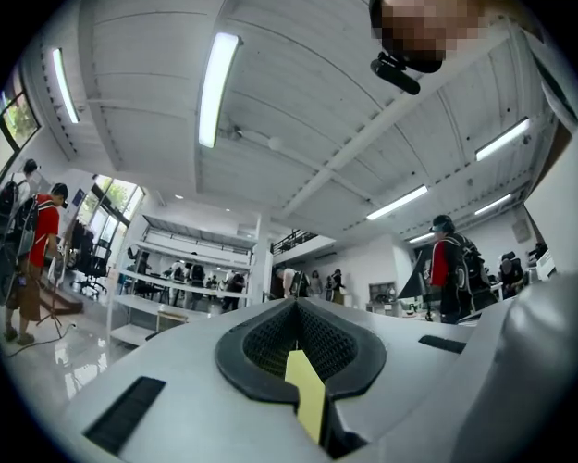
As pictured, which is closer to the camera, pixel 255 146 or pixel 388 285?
pixel 255 146

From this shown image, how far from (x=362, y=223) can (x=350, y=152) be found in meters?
2.430

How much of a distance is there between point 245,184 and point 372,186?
7.745ft

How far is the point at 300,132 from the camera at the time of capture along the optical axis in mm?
1545

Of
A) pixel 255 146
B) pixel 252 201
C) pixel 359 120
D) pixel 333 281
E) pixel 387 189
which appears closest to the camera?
pixel 359 120

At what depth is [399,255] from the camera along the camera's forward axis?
11.862 feet

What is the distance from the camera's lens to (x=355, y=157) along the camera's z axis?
1788 mm

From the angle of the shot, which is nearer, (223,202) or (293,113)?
(293,113)

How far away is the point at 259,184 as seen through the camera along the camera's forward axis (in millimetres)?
2489

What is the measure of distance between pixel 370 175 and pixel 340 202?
0.866 metres

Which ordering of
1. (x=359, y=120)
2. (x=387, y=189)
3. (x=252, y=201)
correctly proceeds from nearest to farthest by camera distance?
1. (x=359, y=120)
2. (x=387, y=189)
3. (x=252, y=201)

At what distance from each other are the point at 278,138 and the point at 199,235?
1958mm

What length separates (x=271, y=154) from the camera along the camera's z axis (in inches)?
73.57

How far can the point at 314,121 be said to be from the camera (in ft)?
4.563

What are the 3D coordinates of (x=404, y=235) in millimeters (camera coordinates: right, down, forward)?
(3833, 144, 3830)

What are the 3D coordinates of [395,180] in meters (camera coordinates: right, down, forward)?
(1.877, -0.911, 2.020)

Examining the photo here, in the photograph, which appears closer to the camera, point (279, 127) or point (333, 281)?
point (279, 127)

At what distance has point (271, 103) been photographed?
1.215m

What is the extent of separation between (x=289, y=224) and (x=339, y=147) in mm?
2050

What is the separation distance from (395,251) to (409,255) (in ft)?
3.966

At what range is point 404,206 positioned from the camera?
2622 millimetres

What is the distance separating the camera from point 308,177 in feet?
7.385

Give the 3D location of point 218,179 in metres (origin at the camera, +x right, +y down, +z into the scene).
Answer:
(-1.314, -0.974, 2.363)
